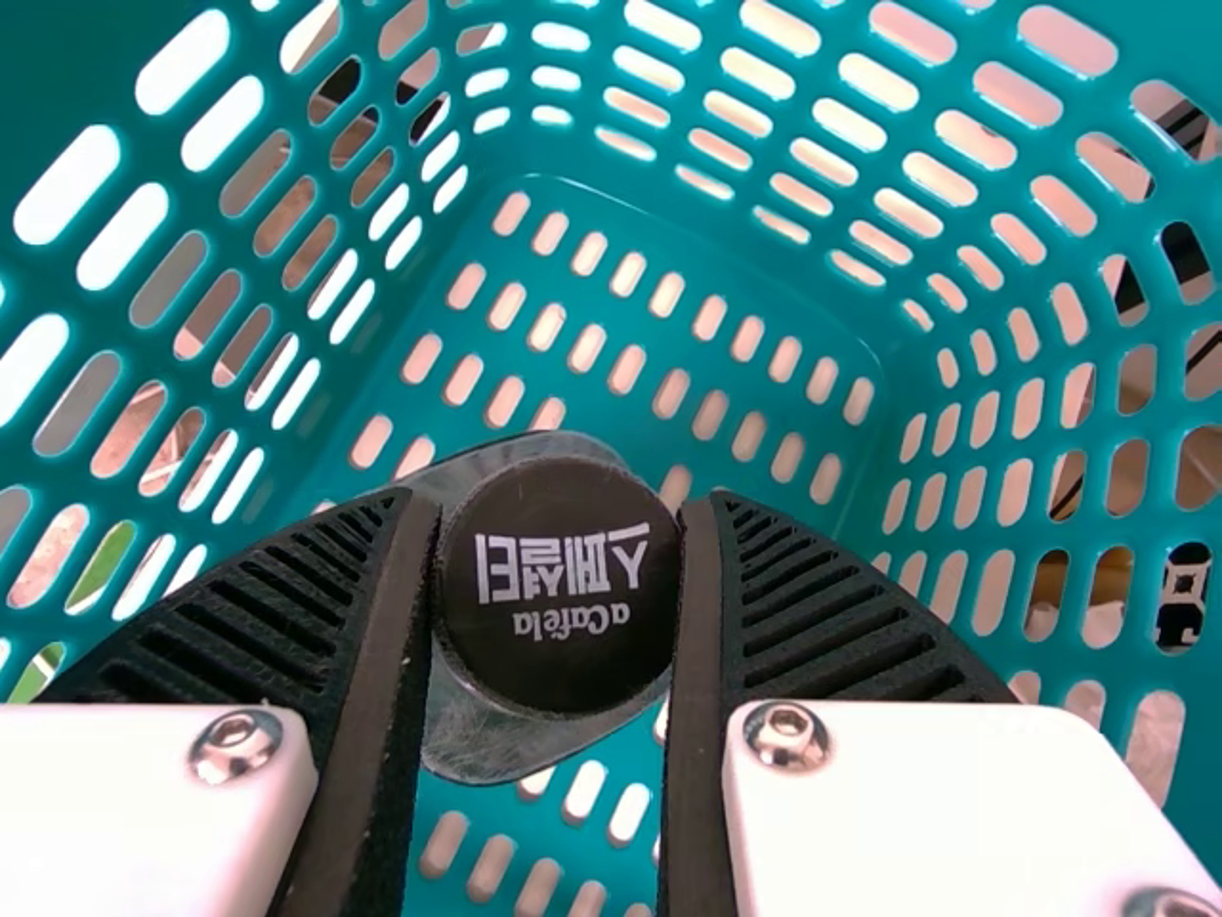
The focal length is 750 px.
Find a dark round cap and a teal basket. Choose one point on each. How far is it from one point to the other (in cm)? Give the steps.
Dark round cap: pixel (558, 554), depth: about 11.4 cm
Teal basket: pixel (833, 256), depth: about 29.5 cm
Difference in the image plane: about 13.3 cm
Depth difference = 29.5 - 11.4 = 18.1 cm
Distance = sqrt(difference in the image plane^2 + depth difference^2) = sqrt(13.3^2 + 18.1^2) = 22.5 cm
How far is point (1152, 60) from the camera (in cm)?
18.5
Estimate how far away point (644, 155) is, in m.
0.292
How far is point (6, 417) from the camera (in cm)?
15.1
